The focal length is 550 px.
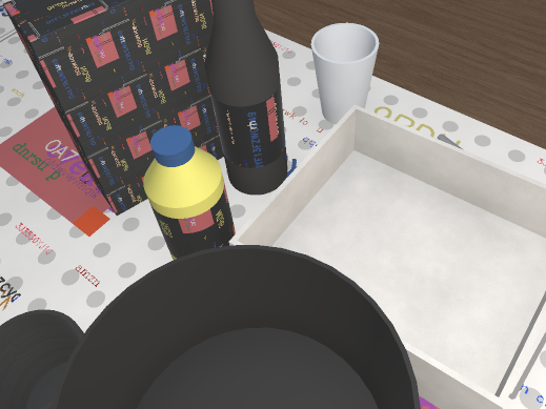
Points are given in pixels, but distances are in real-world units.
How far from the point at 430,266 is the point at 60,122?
16.84 inches

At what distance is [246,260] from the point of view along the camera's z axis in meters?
0.372

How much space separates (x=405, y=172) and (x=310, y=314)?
19.5 cm

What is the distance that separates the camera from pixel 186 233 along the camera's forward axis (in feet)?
1.446

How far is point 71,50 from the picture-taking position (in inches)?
15.62

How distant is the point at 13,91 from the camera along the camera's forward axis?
662 millimetres

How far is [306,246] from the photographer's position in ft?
1.616

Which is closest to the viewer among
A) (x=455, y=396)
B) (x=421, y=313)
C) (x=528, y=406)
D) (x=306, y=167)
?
(x=455, y=396)

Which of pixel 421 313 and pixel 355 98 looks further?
pixel 355 98

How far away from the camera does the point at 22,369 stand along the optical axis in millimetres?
412

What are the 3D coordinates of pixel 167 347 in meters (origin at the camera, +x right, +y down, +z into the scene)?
(-0.079, 0.107, 0.419)

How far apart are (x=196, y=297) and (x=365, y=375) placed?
5.30 inches

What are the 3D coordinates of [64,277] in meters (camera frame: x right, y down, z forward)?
(-0.185, 0.064, 0.496)

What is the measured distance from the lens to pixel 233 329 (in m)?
0.446

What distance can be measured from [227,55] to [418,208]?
0.735 ft

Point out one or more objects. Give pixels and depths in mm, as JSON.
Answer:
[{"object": "cup", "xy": [343, 77], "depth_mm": 525}, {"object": "box", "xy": [125, 59], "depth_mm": 428}, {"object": "bottle", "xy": [243, 76], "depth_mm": 424}]

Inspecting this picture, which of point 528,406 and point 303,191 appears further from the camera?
point 303,191

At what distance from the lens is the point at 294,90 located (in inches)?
24.61
